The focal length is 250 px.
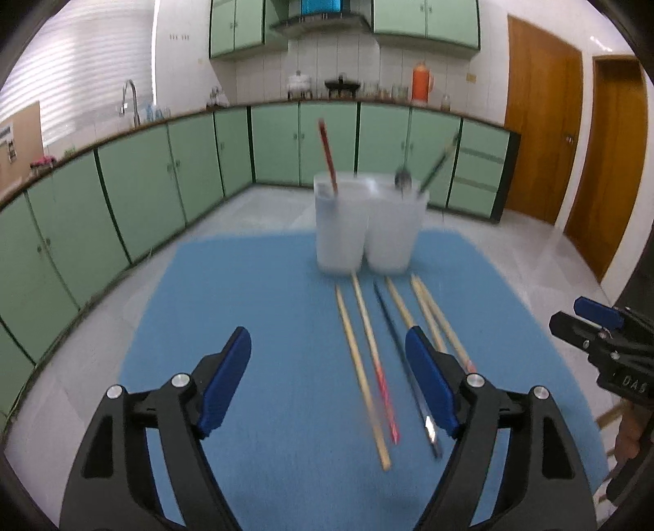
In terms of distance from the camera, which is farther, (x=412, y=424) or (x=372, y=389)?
(x=372, y=389)

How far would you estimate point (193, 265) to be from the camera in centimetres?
37.1

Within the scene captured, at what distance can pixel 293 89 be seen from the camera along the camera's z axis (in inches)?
66.98

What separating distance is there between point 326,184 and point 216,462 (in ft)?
1.138

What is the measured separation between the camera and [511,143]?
124.6cm

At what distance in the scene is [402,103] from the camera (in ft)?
4.558

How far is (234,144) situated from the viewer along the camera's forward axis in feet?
5.682

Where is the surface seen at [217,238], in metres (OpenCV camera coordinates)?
(-0.208, -0.056, 0.437)

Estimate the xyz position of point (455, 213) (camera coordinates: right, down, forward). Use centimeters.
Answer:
(97.7, -41.7, 172.7)

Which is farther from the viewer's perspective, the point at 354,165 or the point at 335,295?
the point at 354,165

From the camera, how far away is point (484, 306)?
0.306 metres

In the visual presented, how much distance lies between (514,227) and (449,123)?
1.039 metres

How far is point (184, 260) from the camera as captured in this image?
0.383m

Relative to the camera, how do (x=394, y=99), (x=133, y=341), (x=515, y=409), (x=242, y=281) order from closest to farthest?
1. (x=515, y=409)
2. (x=133, y=341)
3. (x=242, y=281)
4. (x=394, y=99)

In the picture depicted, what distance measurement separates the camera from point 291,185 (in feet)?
6.780

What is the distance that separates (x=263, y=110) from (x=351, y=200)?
6.378 feet

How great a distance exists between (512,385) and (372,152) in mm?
1772

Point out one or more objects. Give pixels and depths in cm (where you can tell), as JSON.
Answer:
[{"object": "blue mat", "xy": [266, 326], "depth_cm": 28.0}, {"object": "dark-handled spoon", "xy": [403, 179], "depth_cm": 33.3}, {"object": "white two-cup holder", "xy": [368, 225], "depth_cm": 32.5}, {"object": "red chopstick", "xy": [327, 153]}]
